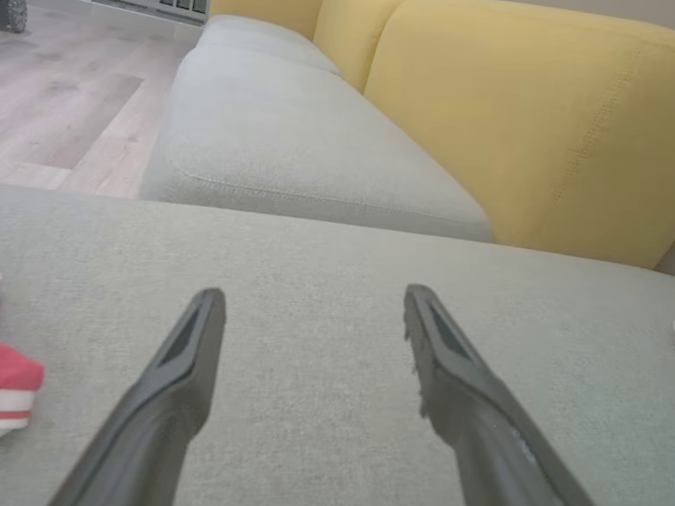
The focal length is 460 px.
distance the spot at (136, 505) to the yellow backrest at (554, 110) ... 0.82 m
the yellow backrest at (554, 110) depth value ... 0.74 m
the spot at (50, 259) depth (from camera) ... 0.31 m
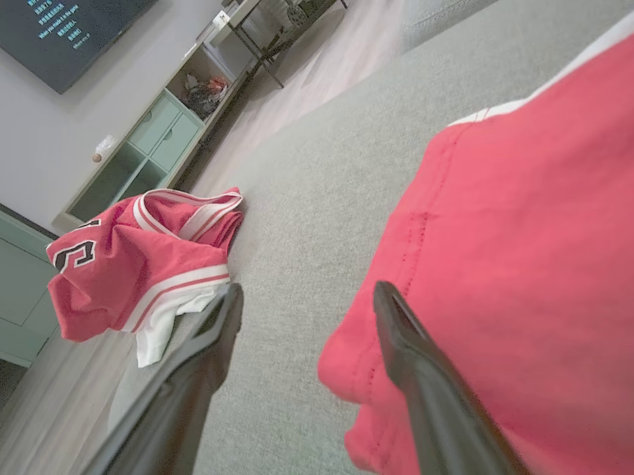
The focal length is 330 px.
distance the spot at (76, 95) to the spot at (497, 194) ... 2.62 m
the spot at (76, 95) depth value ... 2.02 m
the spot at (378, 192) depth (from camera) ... 0.22 m
